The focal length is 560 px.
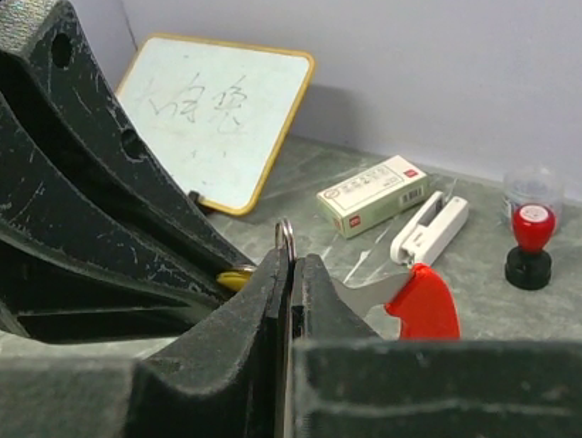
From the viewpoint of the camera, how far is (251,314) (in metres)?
0.10

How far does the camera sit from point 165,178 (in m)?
0.16

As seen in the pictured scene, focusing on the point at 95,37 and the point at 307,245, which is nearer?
the point at 307,245

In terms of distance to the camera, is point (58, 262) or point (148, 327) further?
point (148, 327)

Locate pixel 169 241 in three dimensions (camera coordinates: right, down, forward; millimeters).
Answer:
(-34, 6, 160)

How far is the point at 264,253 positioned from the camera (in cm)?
60.7

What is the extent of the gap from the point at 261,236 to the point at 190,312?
1.494ft

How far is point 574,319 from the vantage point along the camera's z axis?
1.546ft

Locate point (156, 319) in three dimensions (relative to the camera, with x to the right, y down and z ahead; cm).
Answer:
(-4.3, 3.2, 18.5)

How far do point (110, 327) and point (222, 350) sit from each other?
0.11 m

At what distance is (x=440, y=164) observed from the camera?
2.292ft

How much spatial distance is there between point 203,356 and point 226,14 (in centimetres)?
74.9

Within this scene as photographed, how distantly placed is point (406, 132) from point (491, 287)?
261 millimetres

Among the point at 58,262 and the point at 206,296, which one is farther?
the point at 206,296

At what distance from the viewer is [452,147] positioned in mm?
677

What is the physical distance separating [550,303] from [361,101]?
351 mm

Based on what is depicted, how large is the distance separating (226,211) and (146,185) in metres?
0.48

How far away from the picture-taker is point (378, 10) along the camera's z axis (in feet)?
2.05

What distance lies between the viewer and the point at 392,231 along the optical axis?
1.967ft

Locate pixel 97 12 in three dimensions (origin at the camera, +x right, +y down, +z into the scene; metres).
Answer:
(-0.295, -0.315, 0.848)

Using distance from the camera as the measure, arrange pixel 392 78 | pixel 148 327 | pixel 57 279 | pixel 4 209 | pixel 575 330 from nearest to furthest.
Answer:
pixel 4 209, pixel 57 279, pixel 148 327, pixel 575 330, pixel 392 78

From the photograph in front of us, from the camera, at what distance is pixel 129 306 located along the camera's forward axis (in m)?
0.17

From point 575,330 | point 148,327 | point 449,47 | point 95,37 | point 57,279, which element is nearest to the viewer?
point 57,279
